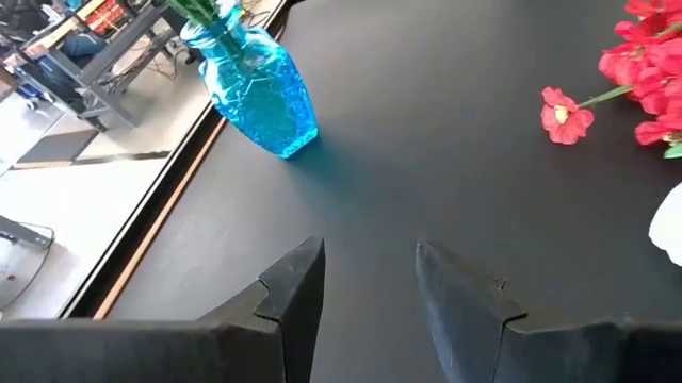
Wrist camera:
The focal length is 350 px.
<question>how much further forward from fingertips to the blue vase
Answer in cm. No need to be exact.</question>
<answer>18 centimeters</answer>
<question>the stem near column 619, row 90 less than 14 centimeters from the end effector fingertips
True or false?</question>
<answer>False</answer>
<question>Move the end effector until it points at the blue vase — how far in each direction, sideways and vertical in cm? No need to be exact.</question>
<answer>Left 8 centimeters, then up 6 centimeters</answer>
